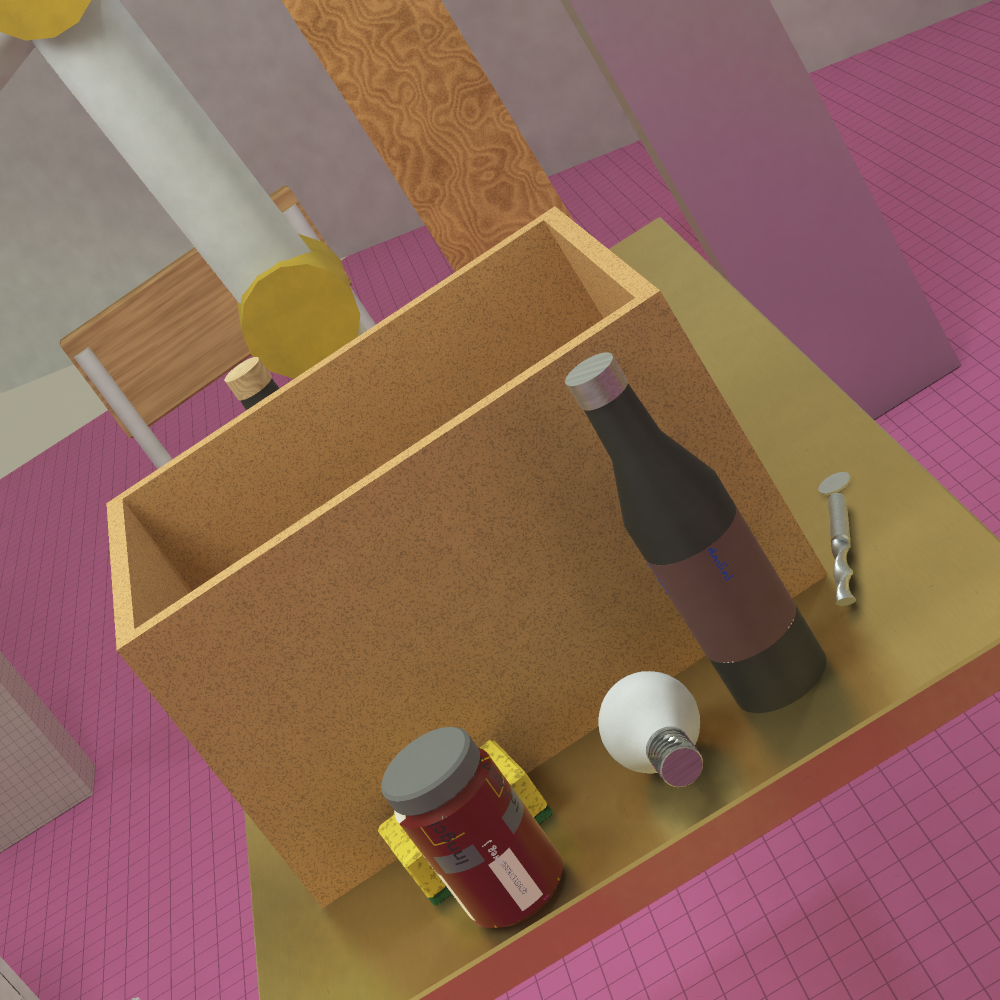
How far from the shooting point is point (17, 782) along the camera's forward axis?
11.906ft

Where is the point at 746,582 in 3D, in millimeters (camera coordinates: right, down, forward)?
(139, 46, 1091)

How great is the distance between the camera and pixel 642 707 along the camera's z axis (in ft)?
3.619

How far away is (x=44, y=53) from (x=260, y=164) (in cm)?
419.5

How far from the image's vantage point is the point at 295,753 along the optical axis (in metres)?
1.177

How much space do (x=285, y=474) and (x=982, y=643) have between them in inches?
20.81

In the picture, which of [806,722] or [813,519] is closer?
[806,722]

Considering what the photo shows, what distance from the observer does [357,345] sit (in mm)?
1357

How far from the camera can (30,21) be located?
1.517m

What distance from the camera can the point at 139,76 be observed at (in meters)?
1.566

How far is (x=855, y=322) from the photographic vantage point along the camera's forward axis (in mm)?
3134

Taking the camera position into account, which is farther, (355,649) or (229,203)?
(229,203)

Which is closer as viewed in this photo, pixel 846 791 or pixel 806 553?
pixel 806 553

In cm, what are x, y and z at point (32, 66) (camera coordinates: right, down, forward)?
(-139.9, -129.7, 579.7)

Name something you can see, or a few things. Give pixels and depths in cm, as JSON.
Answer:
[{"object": "bulb", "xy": [653, 727], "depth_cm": 109.5}, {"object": "jar", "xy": [472, 828], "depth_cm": 105.7}]

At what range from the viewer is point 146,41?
1581 mm

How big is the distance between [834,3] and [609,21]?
198.7 cm

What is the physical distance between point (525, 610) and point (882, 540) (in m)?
0.230
